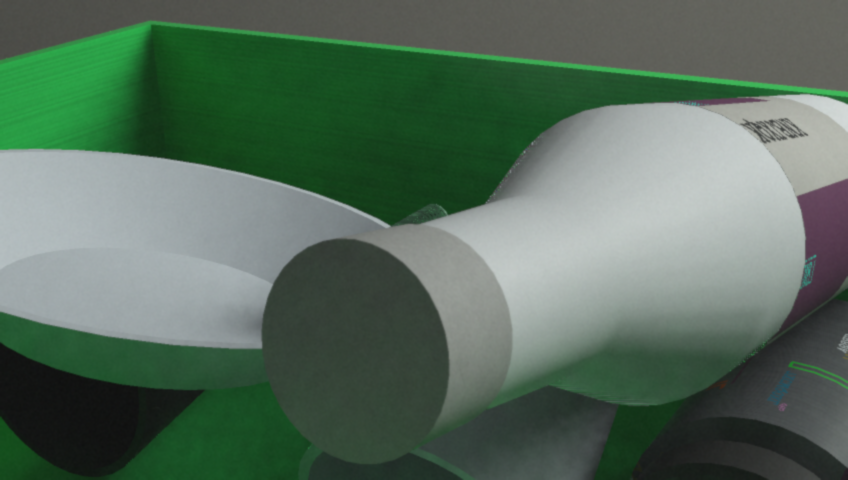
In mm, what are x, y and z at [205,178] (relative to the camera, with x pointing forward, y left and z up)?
(382, 72, 20)

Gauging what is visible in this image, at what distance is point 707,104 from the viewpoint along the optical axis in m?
0.25

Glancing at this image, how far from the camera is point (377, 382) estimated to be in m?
0.15

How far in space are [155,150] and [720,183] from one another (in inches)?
13.71

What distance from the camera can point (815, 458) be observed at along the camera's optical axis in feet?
0.89

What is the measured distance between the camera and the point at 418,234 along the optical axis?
0.16 meters

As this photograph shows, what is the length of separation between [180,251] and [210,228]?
1.4 centimetres

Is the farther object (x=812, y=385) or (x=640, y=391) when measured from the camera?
(x=812, y=385)

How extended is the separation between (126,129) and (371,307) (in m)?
0.37

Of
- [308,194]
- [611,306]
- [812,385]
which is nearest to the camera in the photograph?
[611,306]

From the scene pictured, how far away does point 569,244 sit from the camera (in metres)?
0.18

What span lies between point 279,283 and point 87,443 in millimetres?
265

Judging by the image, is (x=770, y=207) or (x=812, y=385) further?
(x=812, y=385)

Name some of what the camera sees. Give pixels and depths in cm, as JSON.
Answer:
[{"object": "bottle", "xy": [571, 274], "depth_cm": 17.6}]

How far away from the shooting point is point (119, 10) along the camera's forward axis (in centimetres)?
355.7

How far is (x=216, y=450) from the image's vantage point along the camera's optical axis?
1.308 ft

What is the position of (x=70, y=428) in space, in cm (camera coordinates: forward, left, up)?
(40.2, 12.2, -6.5)

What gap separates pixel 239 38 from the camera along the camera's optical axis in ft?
1.55
